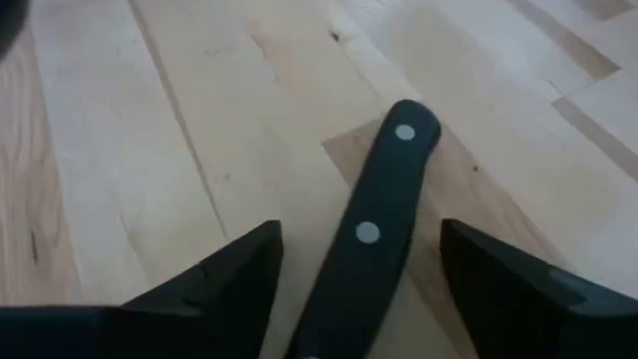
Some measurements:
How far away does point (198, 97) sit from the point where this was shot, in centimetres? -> 12.1
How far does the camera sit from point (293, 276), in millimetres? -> 92
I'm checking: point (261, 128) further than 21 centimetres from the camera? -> no
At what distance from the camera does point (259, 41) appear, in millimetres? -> 142
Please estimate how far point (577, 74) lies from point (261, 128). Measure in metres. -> 0.120
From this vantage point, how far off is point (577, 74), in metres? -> 0.130
